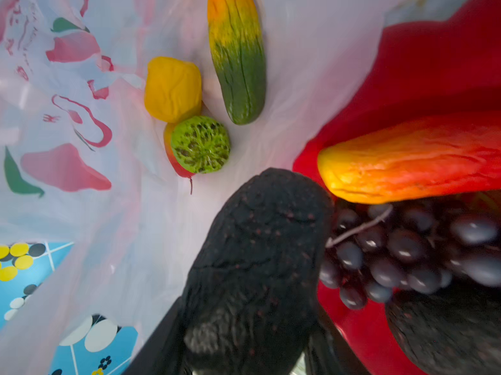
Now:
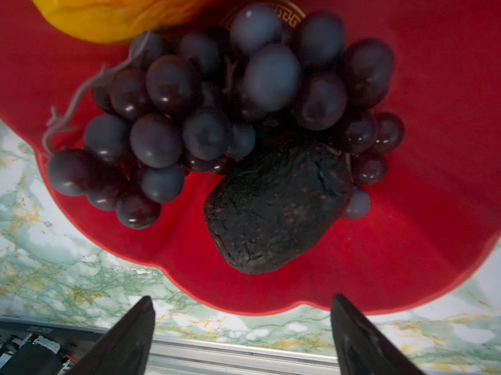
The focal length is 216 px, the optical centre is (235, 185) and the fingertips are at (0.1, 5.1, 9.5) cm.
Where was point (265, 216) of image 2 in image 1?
[457, 341]
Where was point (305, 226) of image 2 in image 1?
[498, 365]
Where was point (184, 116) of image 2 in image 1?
[411, 265]
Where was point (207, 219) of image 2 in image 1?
[391, 314]
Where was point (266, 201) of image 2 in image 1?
[459, 330]
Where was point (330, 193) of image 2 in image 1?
out of view
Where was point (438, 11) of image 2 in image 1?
out of view
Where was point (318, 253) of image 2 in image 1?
out of view
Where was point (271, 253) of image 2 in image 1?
[460, 371]
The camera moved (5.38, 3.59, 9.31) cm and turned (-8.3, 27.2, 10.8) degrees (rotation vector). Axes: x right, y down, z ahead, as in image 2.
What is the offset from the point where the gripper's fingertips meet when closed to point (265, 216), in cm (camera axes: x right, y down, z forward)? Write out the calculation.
Match in image 1: (457, 341)
Lens distortion: small
With the camera's turn undone = (457, 341) rotated by (8.3, -27.2, -10.8) degrees = (314, 242)
Disparity in x = 314 − 265 = 49 px
Pixels from centre = 314 − 235 = 79 px
Depth = (focal length × move right − pixels from centre × move ahead) / disparity = (216 × 5.38 − 79 × 9.31) / 49 = (1162.08 − 735.49) / 49 = 426.59 / 49 = 8.7 cm
Right of the camera = (x − centre x) × depth / focal length = (265 − 235) × 8.7 / 216 = 1.2 cm
Down from the camera = (y − centre y) × depth / focal length = (216 − 185) × 8.7 / 216 = 1.2 cm
From the fingertips = (right, down, depth) − fingertips = (1.2, 1.2, 8.7) − (0.1, 5.1, 9.5) = (1.1, -3.9, -0.8) cm
Between the fingers? no
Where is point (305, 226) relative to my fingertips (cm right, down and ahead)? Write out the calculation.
Match in image 1: (498, 365)
Lens distortion: small
With the camera's turn undone = (498, 365) rotated by (8.3, -27.2, -10.8) degrees = (334, 248)
Disparity in x = 334 − 305 = 29 px
Pixels from centre = 334 − 235 = 99 px
Depth = (focal length × move right − pixels from centre × move ahead) / disparity = (216 × 5.38 − 99 × 9.31) / 29 = (1162.08 − 921.69) / 29 = 240.39 / 29 = 8.3 cm
Right of the camera = (x − centre x) × depth / focal length = (305 − 235) × 8.3 / 216 = 2.7 cm
Down from the camera = (y − centre y) × depth / focal length = (226 − 185) × 8.3 / 216 = 1.6 cm
From the fingertips = (right, down, depth) − fingertips = (2.7, 1.6, 8.3) − (0.1, 5.1, 9.5) = (2.6, -3.5, -1.2) cm
Between the fingers? no
